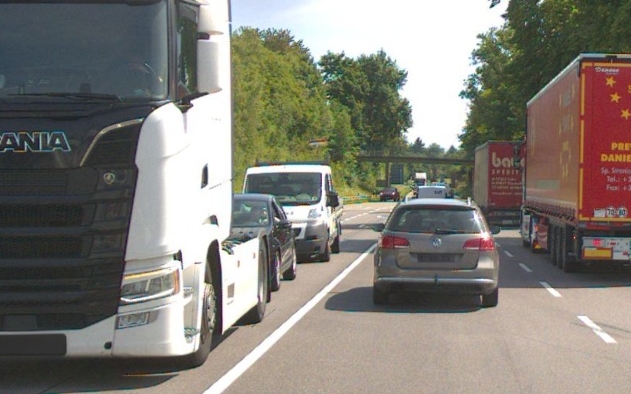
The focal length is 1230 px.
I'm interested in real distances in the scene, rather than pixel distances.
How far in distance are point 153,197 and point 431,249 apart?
22.3 feet

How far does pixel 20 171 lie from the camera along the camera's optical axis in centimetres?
984

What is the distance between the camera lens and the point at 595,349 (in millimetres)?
12328

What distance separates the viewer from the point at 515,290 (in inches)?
788

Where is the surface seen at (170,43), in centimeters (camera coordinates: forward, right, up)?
(1003, -114, 117)

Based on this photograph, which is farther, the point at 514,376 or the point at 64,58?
the point at 64,58

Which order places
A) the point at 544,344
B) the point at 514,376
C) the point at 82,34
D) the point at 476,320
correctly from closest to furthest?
the point at 514,376 < the point at 82,34 < the point at 544,344 < the point at 476,320

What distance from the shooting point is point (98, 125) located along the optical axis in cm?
973

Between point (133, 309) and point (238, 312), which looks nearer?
point (133, 309)

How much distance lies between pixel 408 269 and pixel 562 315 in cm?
212

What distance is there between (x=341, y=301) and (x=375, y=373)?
7.22m

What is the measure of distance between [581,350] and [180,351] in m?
4.43

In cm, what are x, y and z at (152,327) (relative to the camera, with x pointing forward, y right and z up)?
(987, -126, -97)

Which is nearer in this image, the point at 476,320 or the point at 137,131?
the point at 137,131

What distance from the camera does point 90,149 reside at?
975 cm

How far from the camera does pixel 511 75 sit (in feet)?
207

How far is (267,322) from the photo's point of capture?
1485 centimetres

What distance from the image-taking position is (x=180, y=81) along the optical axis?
33.2ft

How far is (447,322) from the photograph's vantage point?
592 inches

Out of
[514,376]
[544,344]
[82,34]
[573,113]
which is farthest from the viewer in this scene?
[573,113]

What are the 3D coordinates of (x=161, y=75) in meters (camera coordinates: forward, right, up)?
(10.90, -1.31, 1.00)

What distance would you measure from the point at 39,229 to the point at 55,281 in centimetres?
43

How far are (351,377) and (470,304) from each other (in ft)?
24.2
